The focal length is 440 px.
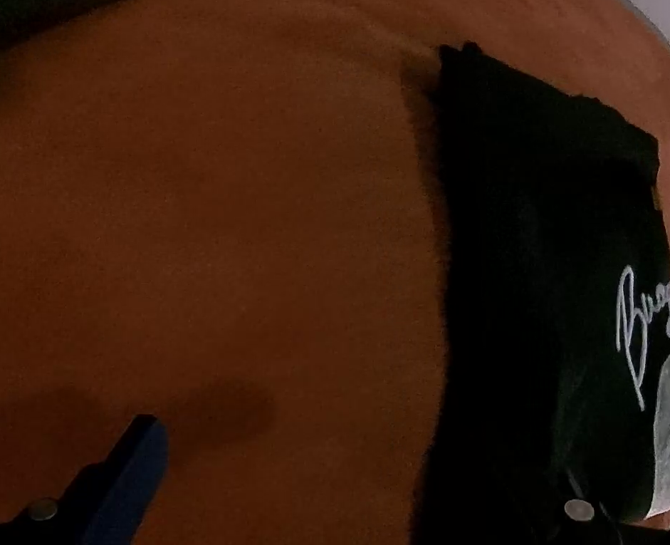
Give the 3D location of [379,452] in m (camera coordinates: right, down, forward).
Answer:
(0.024, 0.091, 0.212)

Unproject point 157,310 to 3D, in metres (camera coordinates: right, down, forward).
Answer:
(-0.081, 0.017, 0.188)

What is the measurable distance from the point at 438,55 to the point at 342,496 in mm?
317

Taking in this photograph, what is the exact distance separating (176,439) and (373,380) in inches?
4.03

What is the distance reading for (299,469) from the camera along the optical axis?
7.61 inches

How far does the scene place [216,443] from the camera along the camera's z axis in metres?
0.182

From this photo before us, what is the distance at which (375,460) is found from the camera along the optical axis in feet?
0.687

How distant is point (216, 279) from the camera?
204mm

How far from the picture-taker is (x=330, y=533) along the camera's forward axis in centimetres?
19.0

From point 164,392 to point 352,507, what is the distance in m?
0.108

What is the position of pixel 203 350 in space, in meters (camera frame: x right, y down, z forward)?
(-0.060, 0.035, 0.192)

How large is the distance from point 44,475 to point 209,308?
112 millimetres

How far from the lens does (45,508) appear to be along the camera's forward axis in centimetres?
6.5

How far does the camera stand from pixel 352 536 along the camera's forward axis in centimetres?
19.4

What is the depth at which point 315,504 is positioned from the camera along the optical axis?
19.1 cm

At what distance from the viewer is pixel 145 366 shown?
179 mm
